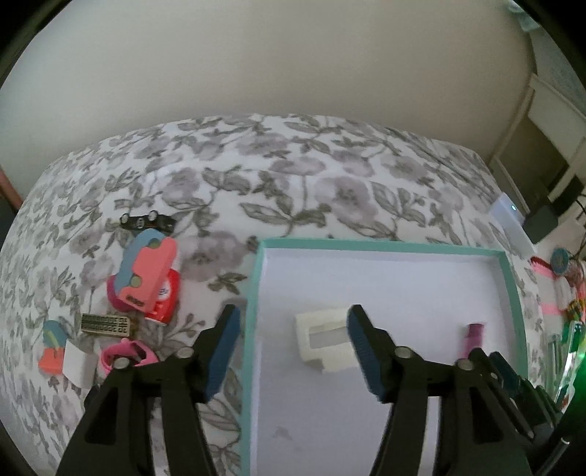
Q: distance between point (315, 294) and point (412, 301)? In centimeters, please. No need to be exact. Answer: The distance is about 9 cm.
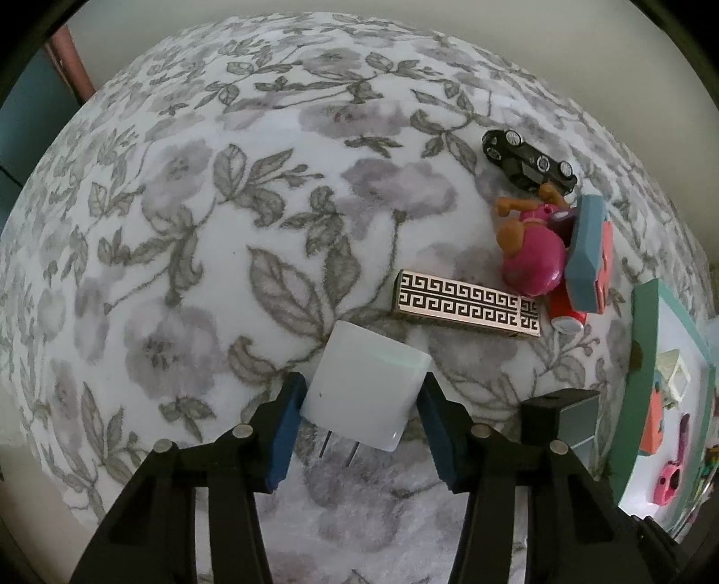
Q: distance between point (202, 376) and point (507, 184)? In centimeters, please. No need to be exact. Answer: The distance is about 22 cm.
